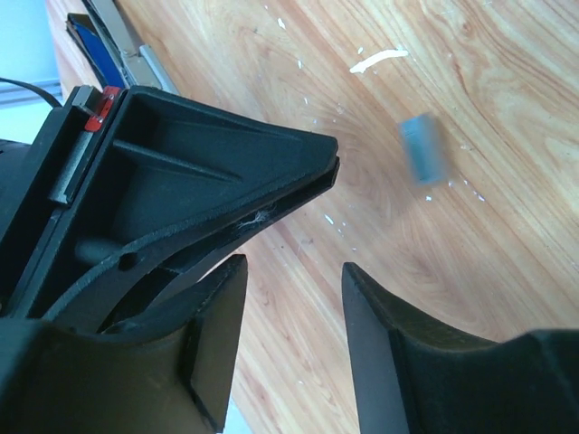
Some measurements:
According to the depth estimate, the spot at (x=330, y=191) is 9.1 inches from the camera.
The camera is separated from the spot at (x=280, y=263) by 12.4 inches.
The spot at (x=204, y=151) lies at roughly 5.2 inches from the camera.
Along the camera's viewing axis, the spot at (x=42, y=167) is 4.8 inches out.
